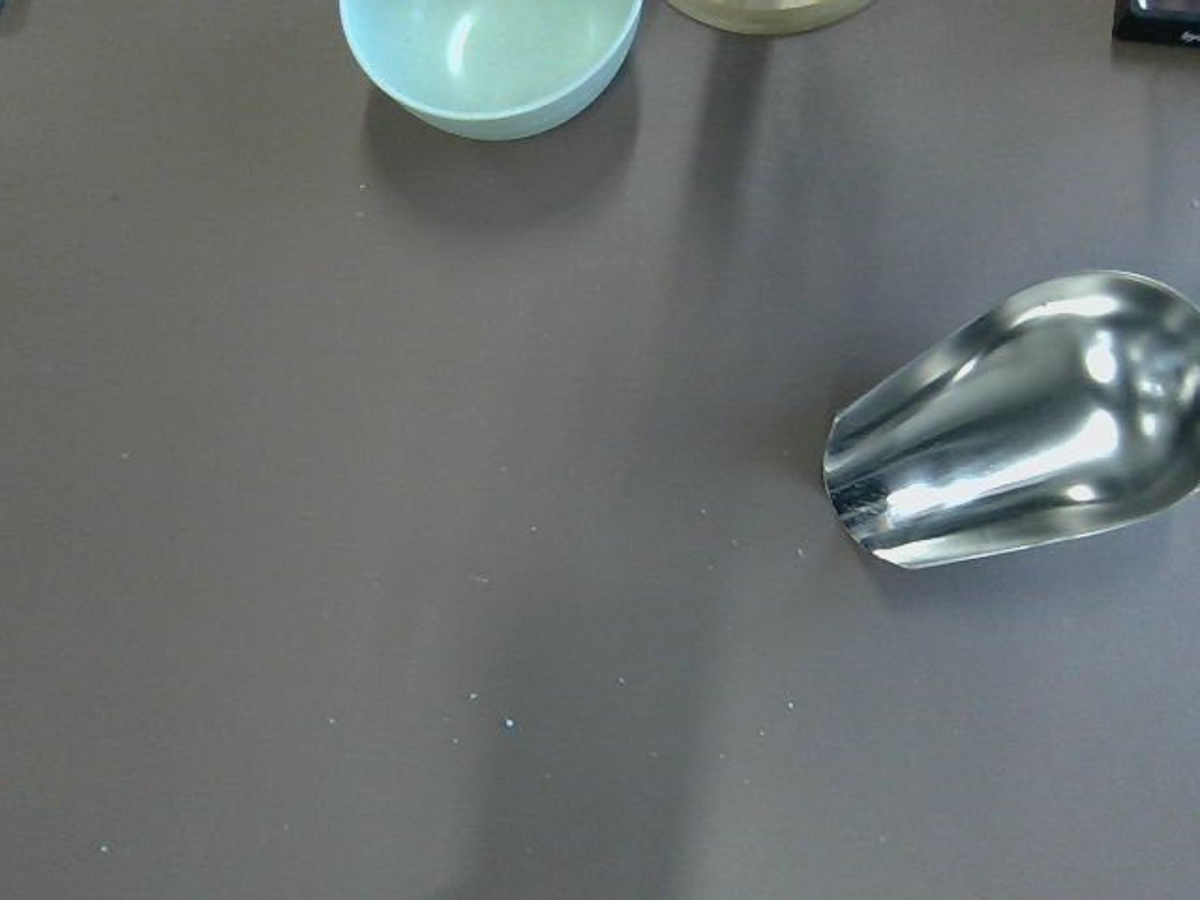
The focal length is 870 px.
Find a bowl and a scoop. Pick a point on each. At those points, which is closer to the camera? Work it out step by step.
Bowl: at (490, 59), depth ≈ 41.7 cm
Scoop: at (1020, 422), depth ≈ 32.8 cm
Comparison: 32.8 < 41.7
Answer: scoop
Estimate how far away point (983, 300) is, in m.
0.37
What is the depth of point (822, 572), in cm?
36.1
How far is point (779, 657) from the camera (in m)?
0.36
